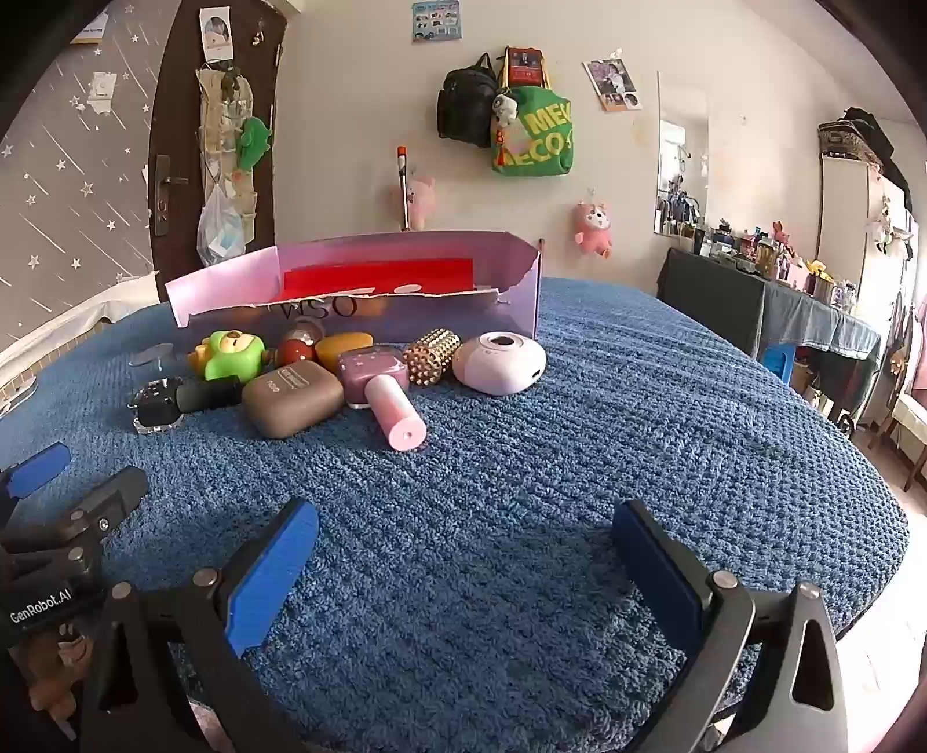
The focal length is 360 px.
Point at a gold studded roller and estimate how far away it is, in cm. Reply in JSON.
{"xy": [429, 357], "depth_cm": 18.8}
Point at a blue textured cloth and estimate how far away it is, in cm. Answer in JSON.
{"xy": [464, 607], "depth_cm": 8.5}
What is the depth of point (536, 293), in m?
0.232
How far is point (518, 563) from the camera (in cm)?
9.7
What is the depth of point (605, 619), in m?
0.078
